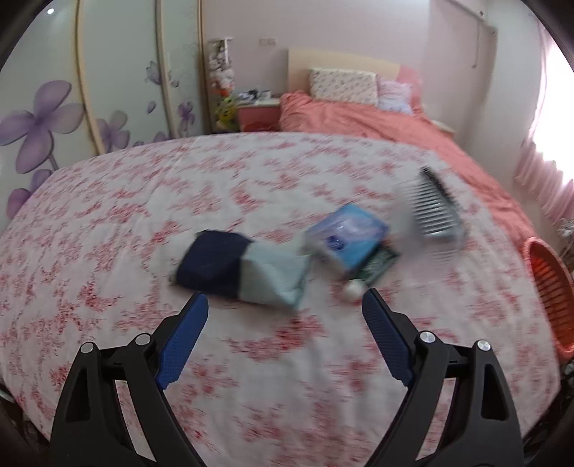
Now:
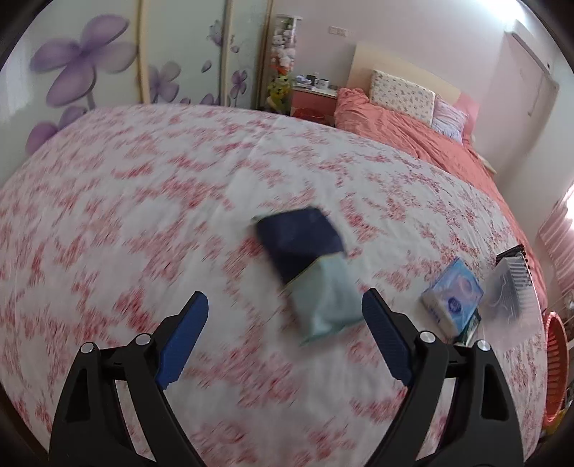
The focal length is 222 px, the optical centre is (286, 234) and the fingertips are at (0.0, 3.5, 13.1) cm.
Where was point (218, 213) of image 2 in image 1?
[140, 221]
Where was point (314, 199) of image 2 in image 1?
[210, 193]
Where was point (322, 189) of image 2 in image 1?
[218, 183]
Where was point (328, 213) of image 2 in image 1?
[219, 201]
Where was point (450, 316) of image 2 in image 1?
[332, 252]
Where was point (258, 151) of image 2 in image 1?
[174, 170]
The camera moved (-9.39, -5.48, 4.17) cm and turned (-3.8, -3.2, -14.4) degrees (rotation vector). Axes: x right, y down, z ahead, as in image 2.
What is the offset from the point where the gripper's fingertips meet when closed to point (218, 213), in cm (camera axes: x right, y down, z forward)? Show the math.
Match in image 1: (140, 221)
Lens distortion: too large to triangulate
Depth by eye: about 19.7 cm
Right of the camera: about -6.2 cm
Down from the camera: about -1.9 cm
From the fingertips = (right, down, depth) - fingertips = (-6.2, -1.9, 19.7) - (0.0, 3.5, 13.1) = (-6.2, -5.4, 6.6) cm
Is that point where the fingertips would close? no
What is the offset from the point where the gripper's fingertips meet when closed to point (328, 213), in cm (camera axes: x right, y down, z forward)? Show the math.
Match in image 1: (219, 201)
Lens distortion: small
Corrected for the turn = (219, 201) rotated by (3.8, 3.2, 14.4) degrees = (243, 172)
Parallax in x = 243 - 328 = -85 px
Pixels from centre = 243 - 286 = -43 px
Depth = (focal length * move right - pixels from centre * move ahead) / parallax = (222 * (-9.39) - (-43) * 4.17) / (-85) = (-2084.58 - (-179.31)) / (-85) = -1905.27 / (-85) = 22.4 cm
Right of the camera: about 4.4 cm
Down from the camera: about -2.1 cm
From the fingertips = (right, down, depth) - fingertips = (4.4, -2.1, 22.4) - (0.0, 3.5, 13.1) = (4.4, -5.6, 9.3) cm
Is that point where the fingertips would close? no
